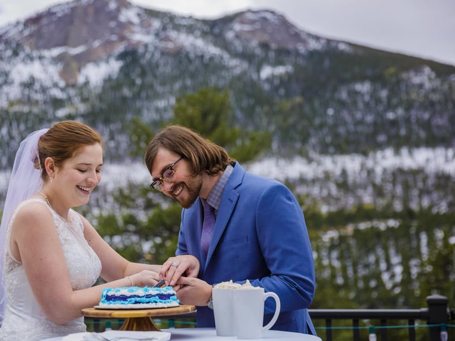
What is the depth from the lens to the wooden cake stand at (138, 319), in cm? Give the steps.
Edges: (81, 314), (195, 311)
True size parallel to the image plane ≈ 31.1 cm
Size in pixels = √((195 - 81)² + (314 - 311)²) = 114 px
Focal length ≈ 570 px
Depth = focal length × true size / size in pixels = 570 × 31.1 / 114 = 155.5 cm
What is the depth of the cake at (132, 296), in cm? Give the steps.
Edges: (95, 307), (179, 304)
True size parallel to the image plane ≈ 24.2 cm
Size in pixels = √((179 - 95)² + (307 - 304)²) = 84 px
Depth = focal length × true size / size in pixels = 570 × 24.2 / 84 = 164.2 cm
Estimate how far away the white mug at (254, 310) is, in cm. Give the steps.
Edges: (257, 287), (257, 338)
True size parallel to the image plane ≈ 14.1 cm
Size in pixels = 338 - 287 = 51 px
Depth = focal length × true size / size in pixels = 570 × 14.1 / 51 = 157.6 cm
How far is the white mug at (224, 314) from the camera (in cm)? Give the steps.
Edges: (221, 288), (228, 336)
True size parallel to the image plane ≈ 13.5 cm
Size in pixels = √((228 - 221)² + (336 - 288)²) = 49 px
Depth = focal length × true size / size in pixels = 570 × 13.5 / 49 = 157.0 cm
